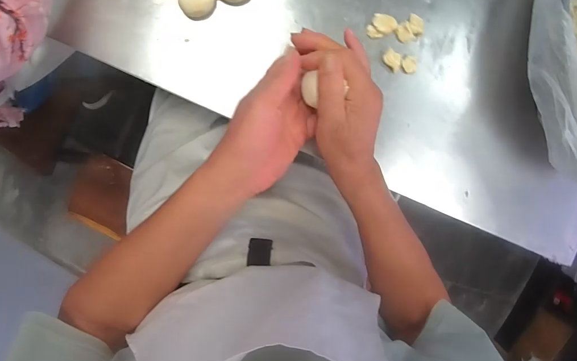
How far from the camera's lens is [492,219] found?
0.483 m

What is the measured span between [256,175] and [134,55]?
8.59 inches

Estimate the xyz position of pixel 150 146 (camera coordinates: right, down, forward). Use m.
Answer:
(-0.218, -0.050, 0.524)

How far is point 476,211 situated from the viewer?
474 millimetres

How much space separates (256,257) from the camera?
1.228ft

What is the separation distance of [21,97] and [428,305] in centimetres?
67.2

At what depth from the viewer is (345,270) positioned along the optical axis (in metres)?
0.435

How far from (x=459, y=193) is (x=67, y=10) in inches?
23.27

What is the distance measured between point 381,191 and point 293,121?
0.389 feet

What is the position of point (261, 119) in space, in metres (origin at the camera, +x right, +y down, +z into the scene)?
(-0.023, -0.051, 0.287)

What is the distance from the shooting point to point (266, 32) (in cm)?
38.5

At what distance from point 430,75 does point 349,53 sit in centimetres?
18.7

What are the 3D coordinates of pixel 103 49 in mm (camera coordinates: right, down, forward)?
(-221, -153, 356)

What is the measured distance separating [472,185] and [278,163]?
1.049 ft

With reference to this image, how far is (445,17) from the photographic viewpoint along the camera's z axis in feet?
1.370

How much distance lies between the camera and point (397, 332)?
15.75 inches

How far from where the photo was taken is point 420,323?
39.0 cm

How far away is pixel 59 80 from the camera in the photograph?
0.527 meters
